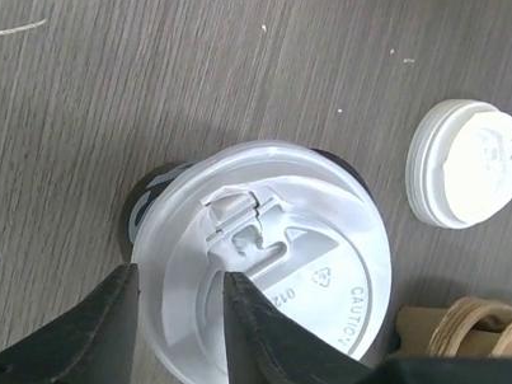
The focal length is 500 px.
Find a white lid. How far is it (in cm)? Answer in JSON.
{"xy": [466, 163], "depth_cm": 32.7}
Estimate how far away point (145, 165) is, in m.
0.24
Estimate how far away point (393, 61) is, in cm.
31.2
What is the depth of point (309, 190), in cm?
15.3
